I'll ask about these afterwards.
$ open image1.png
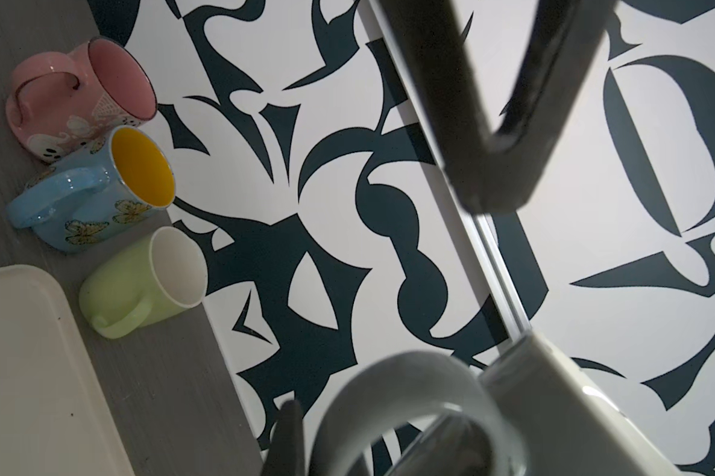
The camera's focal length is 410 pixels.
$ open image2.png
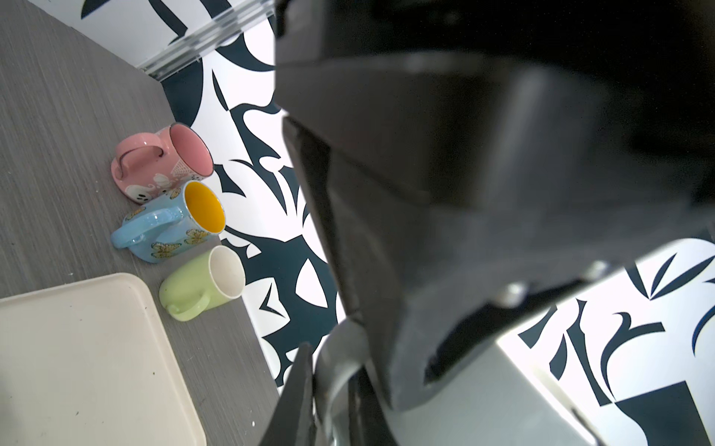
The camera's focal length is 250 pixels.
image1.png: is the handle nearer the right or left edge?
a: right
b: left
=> b
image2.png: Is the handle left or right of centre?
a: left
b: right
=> a
